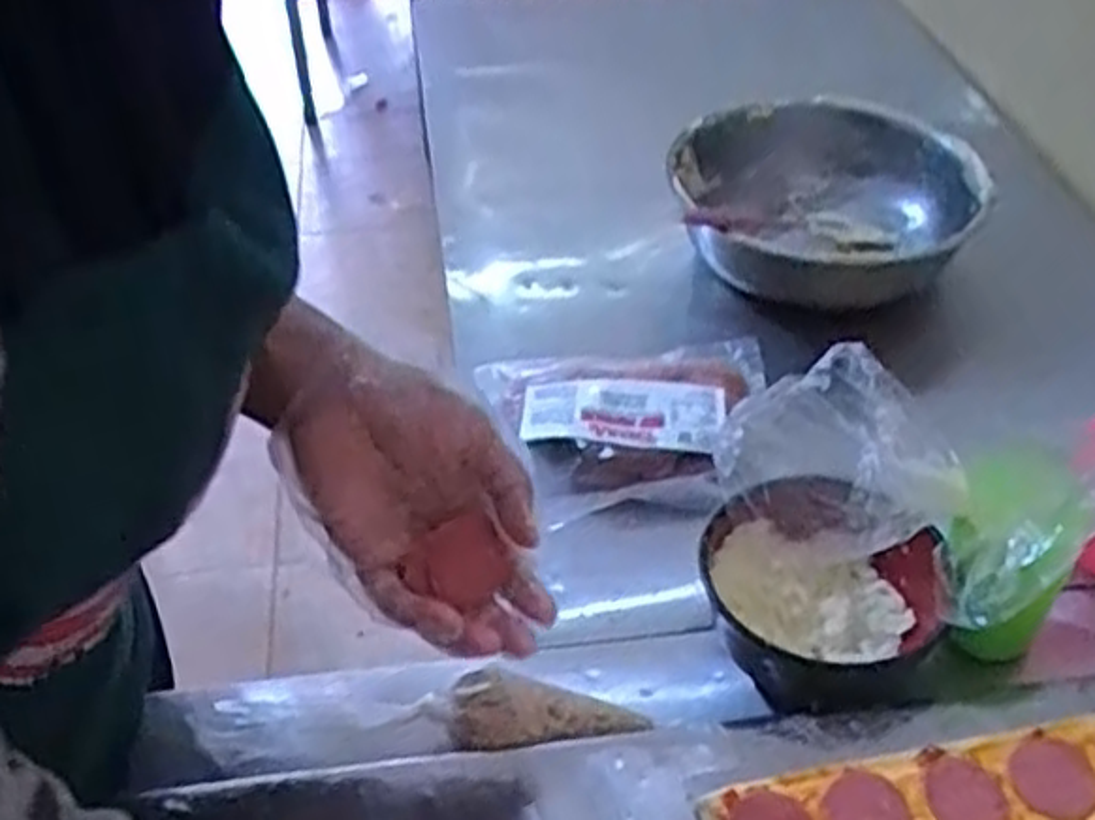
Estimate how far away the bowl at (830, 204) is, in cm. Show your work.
Endpoints: (667, 153), (989, 210)
True span: about 28.7 cm
Span in the image = sqrt((989 - 667)^2 + (210 - 153)^2) = 327 px
Focal length: about 1150 px
Distance from the camera = focal length * true span / span in the image = 1150 * 28.7 / 327 = 100.9 cm
